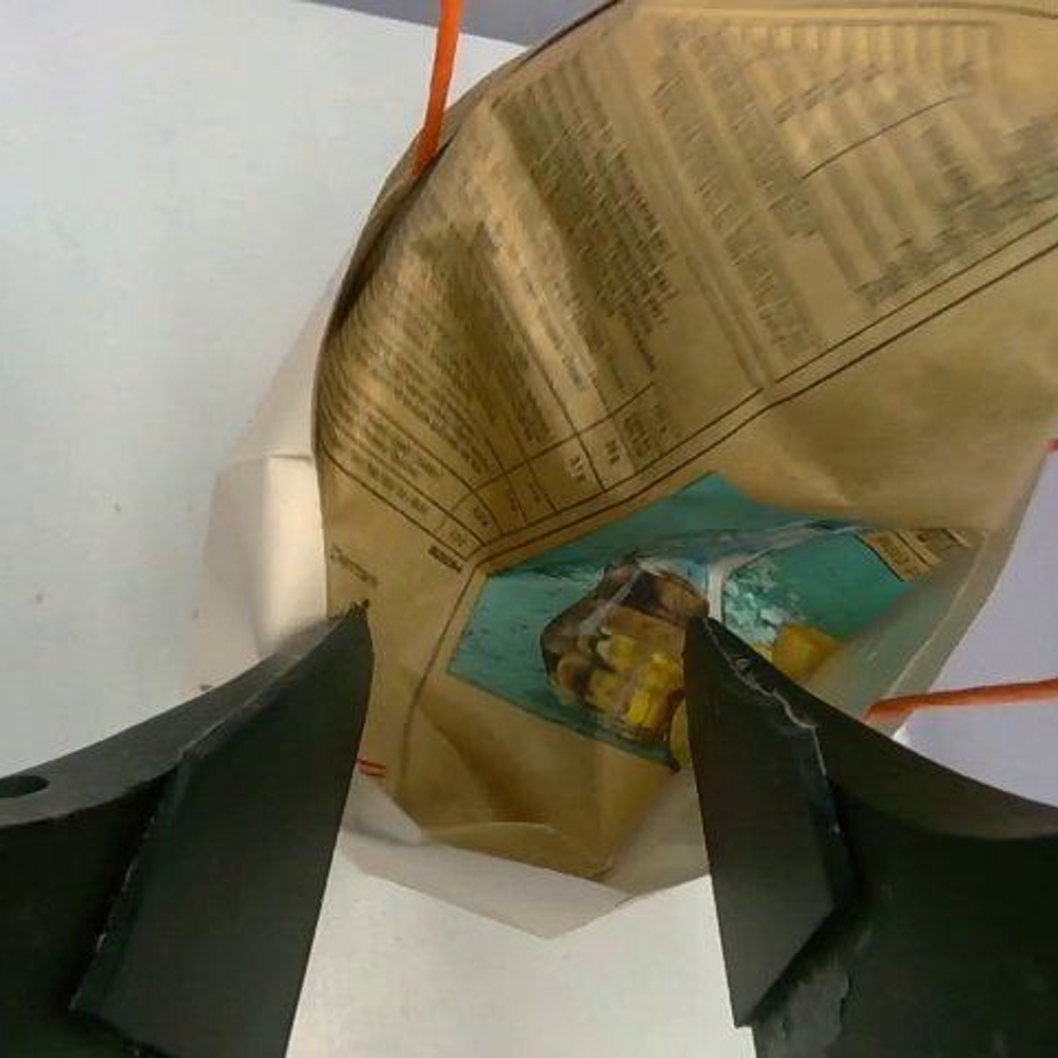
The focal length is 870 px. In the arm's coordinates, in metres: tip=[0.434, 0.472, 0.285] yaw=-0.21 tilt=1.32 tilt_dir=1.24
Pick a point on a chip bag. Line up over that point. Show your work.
Chip bag: at (739, 289)
Going straight down, the gripper lands at: (491, 662)
Offset right in the image: about 0.017 m
Offset up in the image: about 0.048 m
Image right, in the arm's axes = (cos(yaw), sin(yaw)) = (cos(-0.21), sin(-0.21)) = (0.978, -0.208)
Image up, in the arm's axes = (-sin(yaw), cos(yaw)) = (0.208, 0.978)
Move = offset right * image right + offset up * image up = 0.017 * (0.978, -0.208) + 0.048 * (0.208, 0.978) = (0.027, 0.043) m
Target = tip + move = (0.434, 0.472) + (0.027, 0.043) = (0.461, 0.515) m
Length of the move = sqrt(0.027^2 + 0.043^2) = 0.051 m
Lined up before moving (within 0.02 m)? 0.051 >= 0.02, so no
